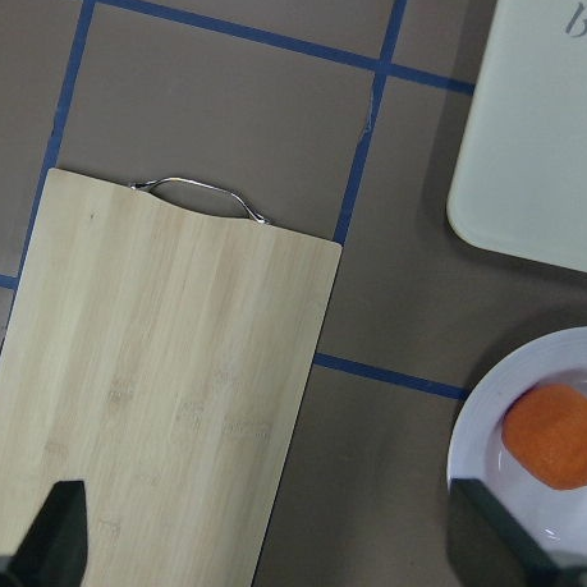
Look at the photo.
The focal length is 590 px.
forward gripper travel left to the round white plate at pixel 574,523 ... 30 centimeters
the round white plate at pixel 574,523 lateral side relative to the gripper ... right
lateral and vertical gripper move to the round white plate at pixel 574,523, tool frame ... right by 28 centimeters, down by 17 centimeters
